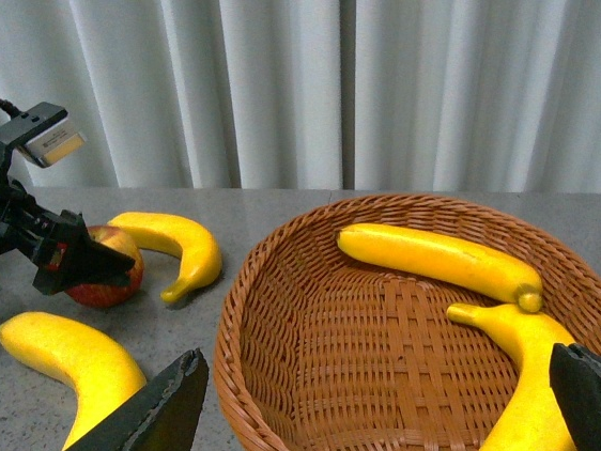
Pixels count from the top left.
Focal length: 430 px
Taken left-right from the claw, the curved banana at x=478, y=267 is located 11.3 centimetres right.
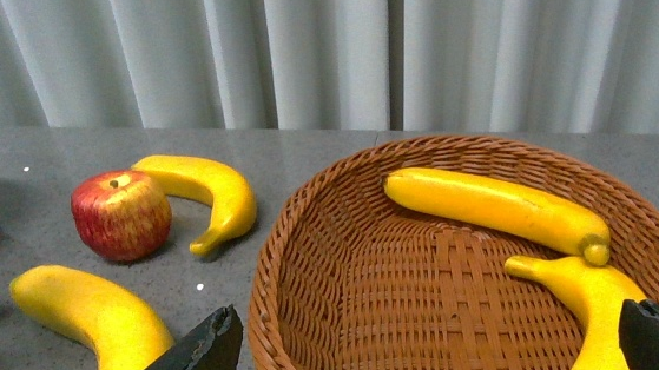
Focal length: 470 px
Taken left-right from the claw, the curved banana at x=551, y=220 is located 11.8 centimetres right.
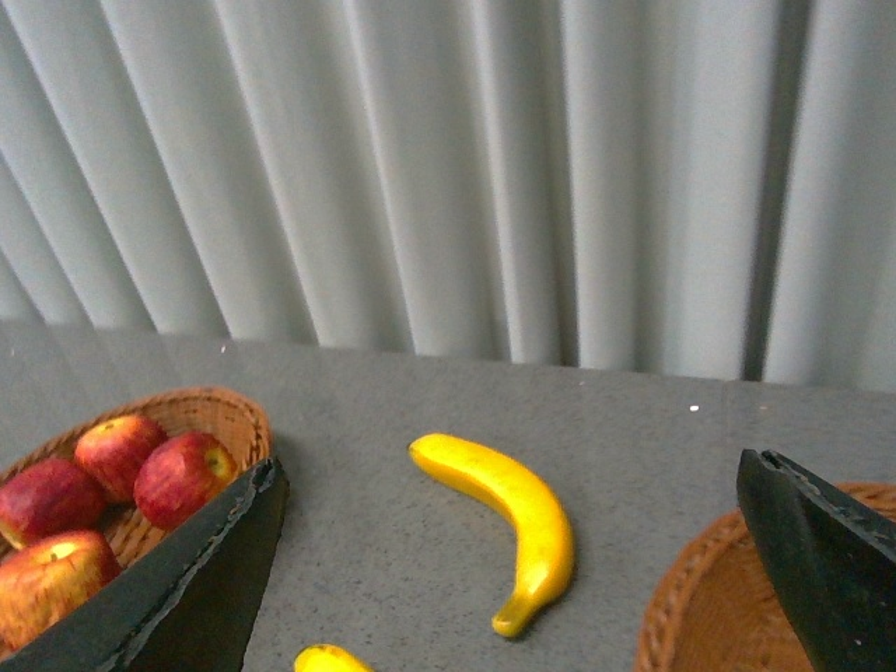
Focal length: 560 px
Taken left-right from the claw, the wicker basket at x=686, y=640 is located 10.7 centimetres right.
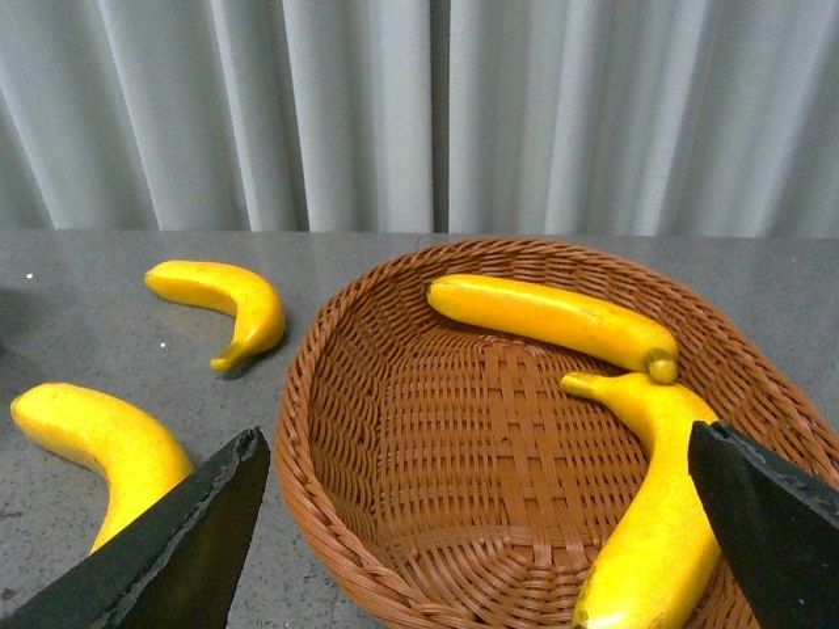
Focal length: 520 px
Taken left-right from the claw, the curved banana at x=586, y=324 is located 10.5 centimetres right.
